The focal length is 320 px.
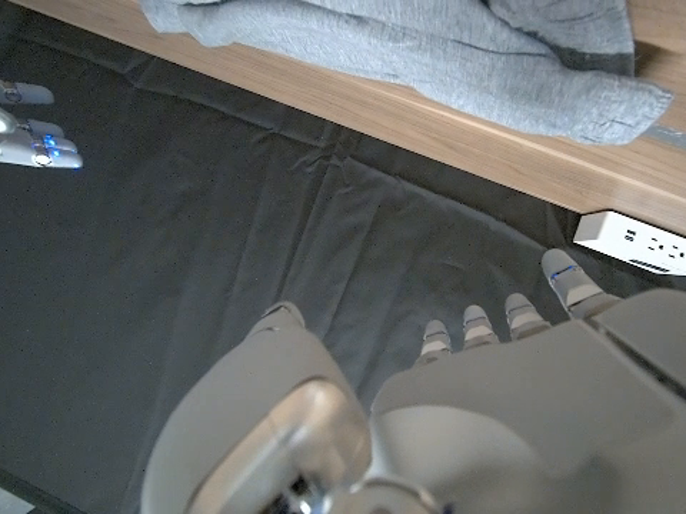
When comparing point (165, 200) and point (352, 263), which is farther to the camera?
point (165, 200)

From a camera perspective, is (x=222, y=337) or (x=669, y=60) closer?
(x=669, y=60)

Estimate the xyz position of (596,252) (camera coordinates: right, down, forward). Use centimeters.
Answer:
(41.7, -0.8, 47.1)

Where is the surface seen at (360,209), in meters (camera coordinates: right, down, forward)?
(0.034, -0.075, 0.548)

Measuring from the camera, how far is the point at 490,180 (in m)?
0.507

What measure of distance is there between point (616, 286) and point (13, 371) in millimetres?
1094

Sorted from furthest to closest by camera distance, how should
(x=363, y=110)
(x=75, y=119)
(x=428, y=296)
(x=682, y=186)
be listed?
(x=75, y=119) > (x=428, y=296) > (x=363, y=110) > (x=682, y=186)

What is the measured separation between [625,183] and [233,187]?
1.903ft

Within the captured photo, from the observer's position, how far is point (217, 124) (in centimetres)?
60.7

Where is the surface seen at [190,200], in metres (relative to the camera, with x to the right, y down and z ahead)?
(-0.265, -0.091, 0.610)

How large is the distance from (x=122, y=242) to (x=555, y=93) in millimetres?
696

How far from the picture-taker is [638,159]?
282mm

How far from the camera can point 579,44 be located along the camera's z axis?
0.168 meters

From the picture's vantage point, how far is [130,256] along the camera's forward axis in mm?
630

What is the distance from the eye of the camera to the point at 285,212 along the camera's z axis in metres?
0.573

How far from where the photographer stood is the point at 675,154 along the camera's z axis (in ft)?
0.827

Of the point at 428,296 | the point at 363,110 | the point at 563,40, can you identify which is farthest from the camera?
the point at 428,296

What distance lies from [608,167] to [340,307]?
40.8cm

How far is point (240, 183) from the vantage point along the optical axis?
1.943 feet

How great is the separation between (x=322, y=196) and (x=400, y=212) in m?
0.138

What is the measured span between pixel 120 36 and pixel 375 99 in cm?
49.9

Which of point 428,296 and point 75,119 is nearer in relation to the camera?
point 428,296

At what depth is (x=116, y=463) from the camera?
62.4 cm
